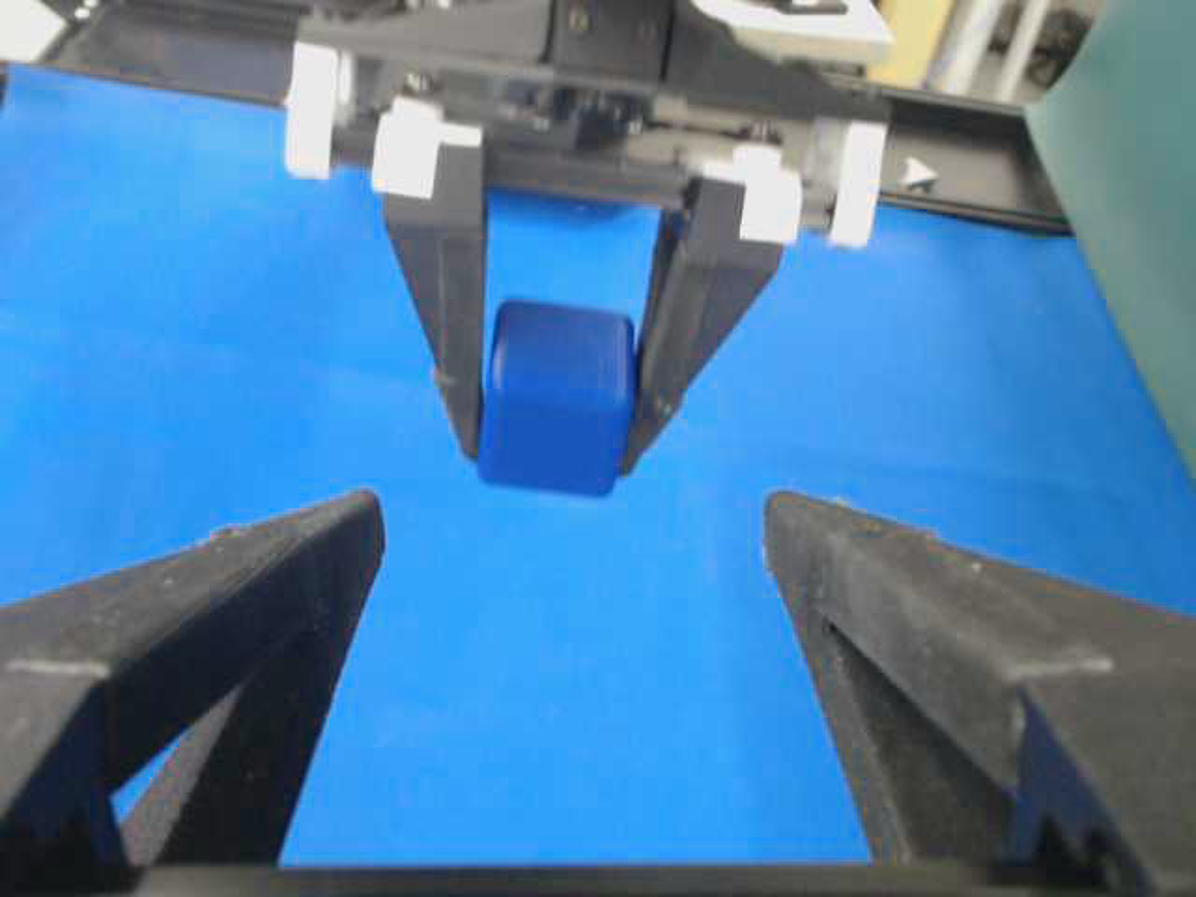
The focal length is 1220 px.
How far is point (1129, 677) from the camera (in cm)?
8.1
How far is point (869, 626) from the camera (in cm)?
11.6
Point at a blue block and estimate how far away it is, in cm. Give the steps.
Position in the image: (554, 398)
Opposite edges: (484, 388), (633, 407)
Size in pixels = √((633 - 484)² + (407 - 388)²) = 150 px
Actual size ≈ 3.1 cm
Distance from the camera = focal length × actual size / size in pixels = 1220 × 3.1 / 150 = 25.2 cm
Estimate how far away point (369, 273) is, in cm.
62.9
